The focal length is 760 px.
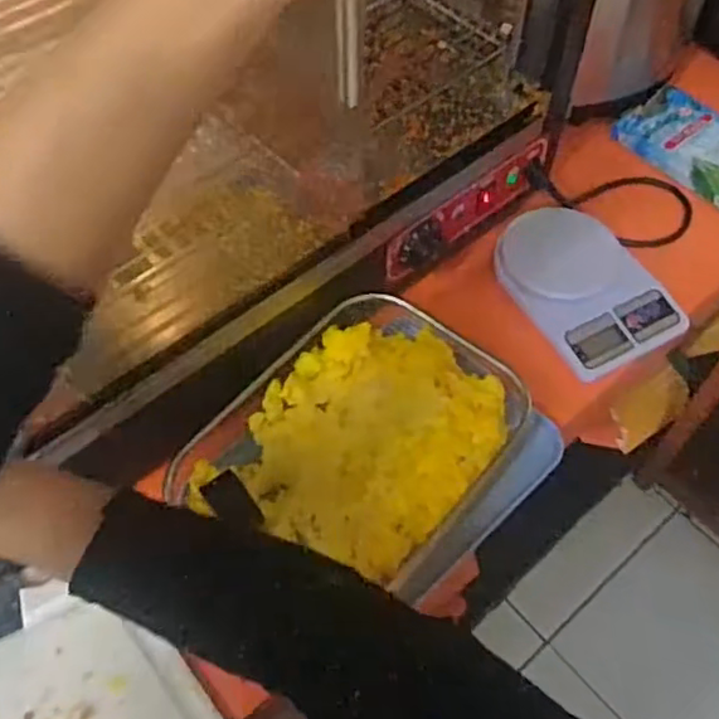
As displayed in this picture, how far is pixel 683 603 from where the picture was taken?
4.941ft

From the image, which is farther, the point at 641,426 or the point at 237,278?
the point at 641,426

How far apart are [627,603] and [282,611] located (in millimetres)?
1314

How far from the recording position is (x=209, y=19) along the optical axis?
20.4 cm

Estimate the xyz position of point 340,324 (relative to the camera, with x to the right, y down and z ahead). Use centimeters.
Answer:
(-1.8, -3.3, 71.6)

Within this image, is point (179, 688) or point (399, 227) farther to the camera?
point (399, 227)

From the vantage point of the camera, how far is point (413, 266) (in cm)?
77.1

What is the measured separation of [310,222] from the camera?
0.70m

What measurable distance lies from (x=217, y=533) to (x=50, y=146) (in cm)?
30.5

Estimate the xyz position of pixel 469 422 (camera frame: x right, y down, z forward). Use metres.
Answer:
(0.094, 0.054, 0.655)

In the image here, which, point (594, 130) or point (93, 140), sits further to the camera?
point (594, 130)

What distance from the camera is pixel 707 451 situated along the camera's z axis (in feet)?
4.55

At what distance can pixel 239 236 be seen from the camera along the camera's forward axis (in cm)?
69.1

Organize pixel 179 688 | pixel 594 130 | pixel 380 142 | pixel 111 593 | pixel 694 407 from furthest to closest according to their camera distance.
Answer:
1. pixel 694 407
2. pixel 594 130
3. pixel 380 142
4. pixel 179 688
5. pixel 111 593

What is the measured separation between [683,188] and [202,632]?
725 mm

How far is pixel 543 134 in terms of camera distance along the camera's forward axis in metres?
0.79

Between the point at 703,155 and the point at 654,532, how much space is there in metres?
0.87

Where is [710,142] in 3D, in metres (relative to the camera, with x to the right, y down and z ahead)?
(0.417, -0.257, 0.892)

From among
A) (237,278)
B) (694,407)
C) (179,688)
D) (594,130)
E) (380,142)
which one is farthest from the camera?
(694,407)

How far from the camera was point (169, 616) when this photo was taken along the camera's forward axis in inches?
17.63

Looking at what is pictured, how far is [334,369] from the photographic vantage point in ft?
2.30

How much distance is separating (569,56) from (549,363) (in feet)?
0.99

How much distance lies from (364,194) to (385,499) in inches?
11.24
